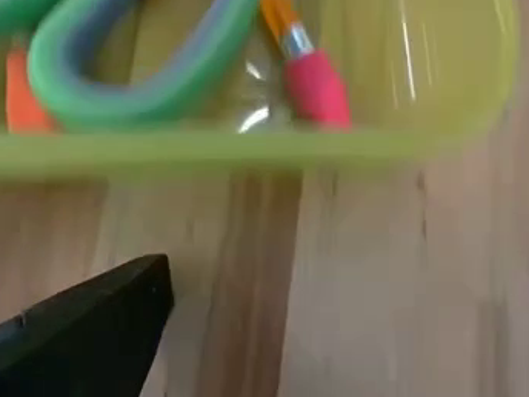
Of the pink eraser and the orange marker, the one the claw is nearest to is the pink eraser.
